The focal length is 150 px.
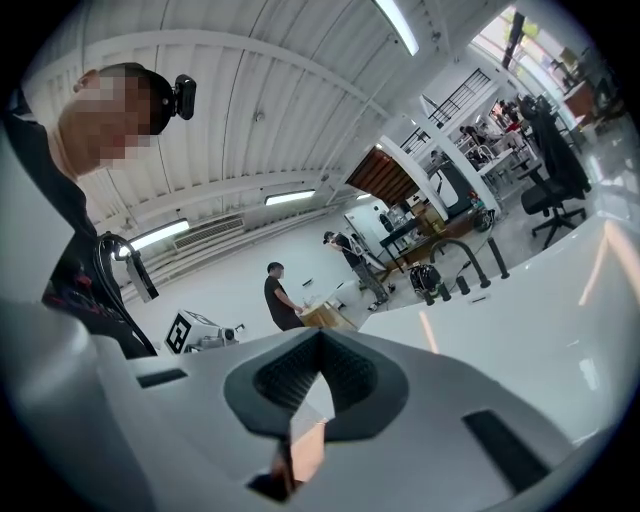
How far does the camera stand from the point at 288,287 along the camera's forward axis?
3.187m

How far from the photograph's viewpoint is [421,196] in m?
3.007

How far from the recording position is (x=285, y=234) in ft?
12.105

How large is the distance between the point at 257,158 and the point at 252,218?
4.541 ft

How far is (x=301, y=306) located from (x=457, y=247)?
3.145m

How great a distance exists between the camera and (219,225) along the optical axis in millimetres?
2222

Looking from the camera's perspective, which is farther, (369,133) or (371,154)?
(371,154)

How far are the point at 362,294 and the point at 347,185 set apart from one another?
2924mm

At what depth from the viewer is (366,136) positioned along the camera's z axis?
99.49 inches

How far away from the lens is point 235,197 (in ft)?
7.130

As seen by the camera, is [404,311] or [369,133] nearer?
[404,311]

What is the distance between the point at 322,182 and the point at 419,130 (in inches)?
264.36

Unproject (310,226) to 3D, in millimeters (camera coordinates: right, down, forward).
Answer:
(-229, -746, 4163)

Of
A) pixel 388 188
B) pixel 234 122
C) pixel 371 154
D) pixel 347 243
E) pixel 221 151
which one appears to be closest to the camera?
pixel 234 122

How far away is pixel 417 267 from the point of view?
1.566 metres

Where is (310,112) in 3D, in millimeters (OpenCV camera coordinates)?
(-108, -1854, 1566)

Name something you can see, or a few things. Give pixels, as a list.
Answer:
- tub (540, 311)

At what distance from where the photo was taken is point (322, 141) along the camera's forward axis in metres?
2.205
